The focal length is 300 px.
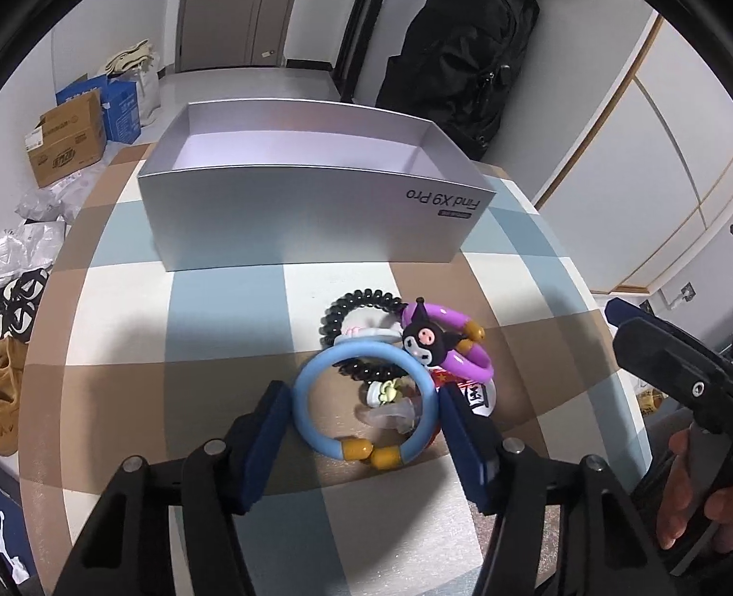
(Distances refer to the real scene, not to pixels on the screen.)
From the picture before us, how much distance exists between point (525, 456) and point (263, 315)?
12.7 cm

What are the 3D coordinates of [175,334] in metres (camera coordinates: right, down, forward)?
(-0.091, 0.016, 0.121)

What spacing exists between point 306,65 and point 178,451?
8.323 feet

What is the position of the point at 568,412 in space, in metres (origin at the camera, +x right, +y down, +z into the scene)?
(0.134, 0.073, 0.152)

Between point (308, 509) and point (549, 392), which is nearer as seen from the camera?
point (308, 509)

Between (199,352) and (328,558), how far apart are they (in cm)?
10.6

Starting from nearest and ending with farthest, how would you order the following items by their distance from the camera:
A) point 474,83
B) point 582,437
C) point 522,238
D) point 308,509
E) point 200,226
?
point 308,509 < point 200,226 < point 582,437 < point 522,238 < point 474,83

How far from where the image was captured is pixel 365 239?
0.162m

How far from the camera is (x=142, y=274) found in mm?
132

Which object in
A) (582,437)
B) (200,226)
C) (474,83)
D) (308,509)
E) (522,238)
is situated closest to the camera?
(308,509)

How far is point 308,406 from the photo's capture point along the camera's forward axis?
0.122 m

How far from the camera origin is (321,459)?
0.357ft

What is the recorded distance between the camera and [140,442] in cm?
8.8

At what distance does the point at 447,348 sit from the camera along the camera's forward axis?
0.127 metres

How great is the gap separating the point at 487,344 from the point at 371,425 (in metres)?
0.088

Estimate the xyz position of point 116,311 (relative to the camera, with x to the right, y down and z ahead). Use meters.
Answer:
(-0.131, 0.005, 0.116)

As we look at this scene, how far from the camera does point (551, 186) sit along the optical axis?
383 millimetres

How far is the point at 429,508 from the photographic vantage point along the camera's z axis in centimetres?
10.5

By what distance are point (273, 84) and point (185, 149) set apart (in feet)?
5.983

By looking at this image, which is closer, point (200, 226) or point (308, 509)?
point (308, 509)

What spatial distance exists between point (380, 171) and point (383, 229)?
0.122 ft

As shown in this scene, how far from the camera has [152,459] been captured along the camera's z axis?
8.6cm

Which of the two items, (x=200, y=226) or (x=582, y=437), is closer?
(x=200, y=226)
